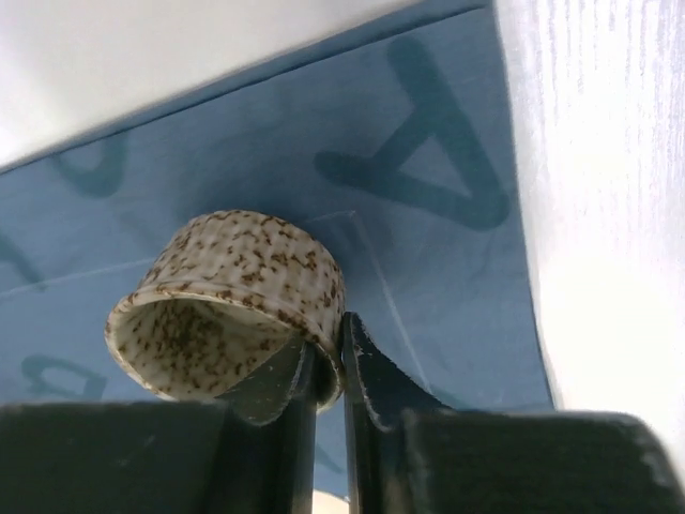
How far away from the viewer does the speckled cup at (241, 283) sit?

11 centimeters

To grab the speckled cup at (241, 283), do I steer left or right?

Left

